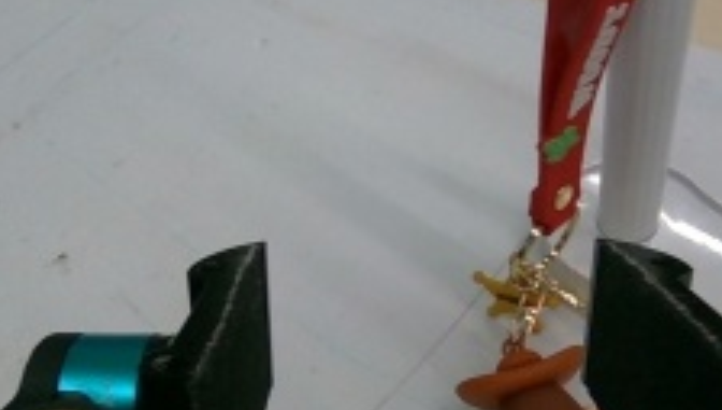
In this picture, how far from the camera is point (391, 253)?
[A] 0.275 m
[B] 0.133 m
A
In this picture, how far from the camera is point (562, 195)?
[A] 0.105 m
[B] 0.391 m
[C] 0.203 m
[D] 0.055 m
C
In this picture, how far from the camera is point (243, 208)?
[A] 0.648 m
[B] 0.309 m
B
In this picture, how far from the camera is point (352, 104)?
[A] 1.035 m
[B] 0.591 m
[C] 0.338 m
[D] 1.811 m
C
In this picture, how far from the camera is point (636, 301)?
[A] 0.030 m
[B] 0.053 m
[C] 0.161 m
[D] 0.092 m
D
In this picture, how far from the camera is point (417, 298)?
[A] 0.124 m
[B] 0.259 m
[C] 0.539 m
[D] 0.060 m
B
